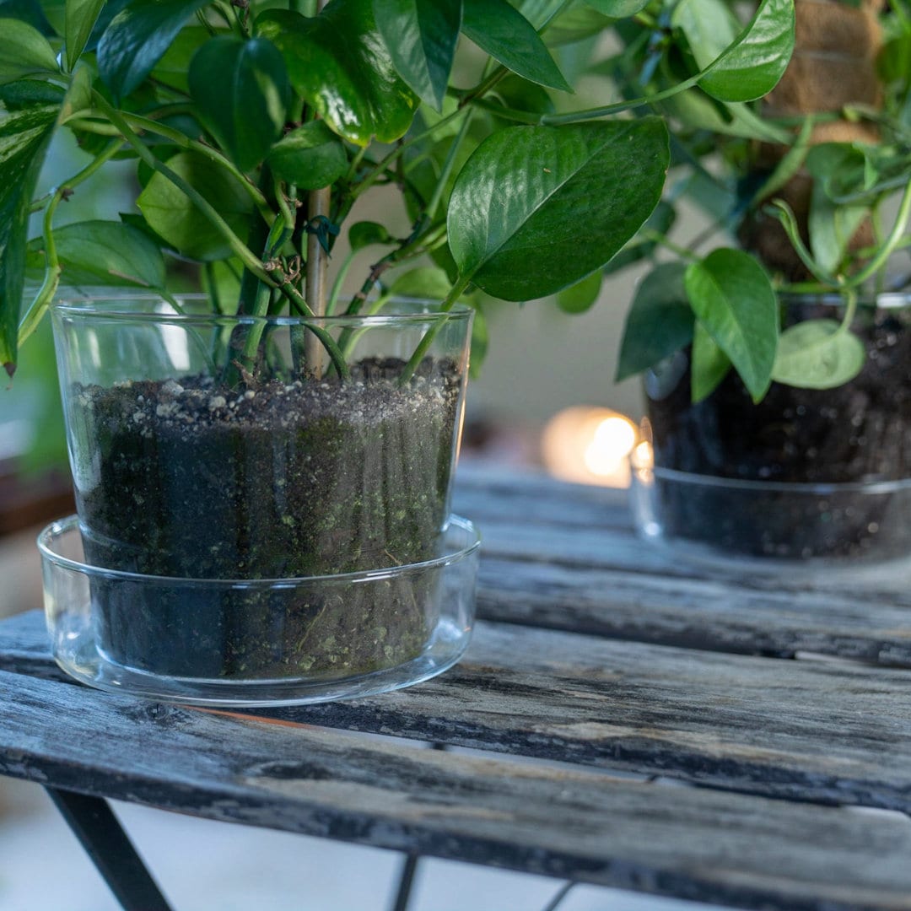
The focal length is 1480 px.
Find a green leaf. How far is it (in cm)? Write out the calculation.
Location: (553, 202)
Endpoints: (455, 257), (666, 140)
Size in the image = √((666 − 455)² + (257 − 140)²) = 241 px
Physical size ≈ 8.9 cm
Depth = focal length × physical size / size in the image = 1480 × 8.9 / 241 = 54.7 cm
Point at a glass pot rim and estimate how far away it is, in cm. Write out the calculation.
Location: (252, 584)
Endpoints: (45, 558), (478, 547)
Size in the image = √((478 − 45)² + (558 − 547)²) = 433 px
Physical size ≈ 17.2 cm
Depth = focal length × physical size / size in the image = 1480 × 17.2 / 433 = 58.8 cm
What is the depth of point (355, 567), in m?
0.568
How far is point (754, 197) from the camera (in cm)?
79.0
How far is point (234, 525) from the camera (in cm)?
54.9
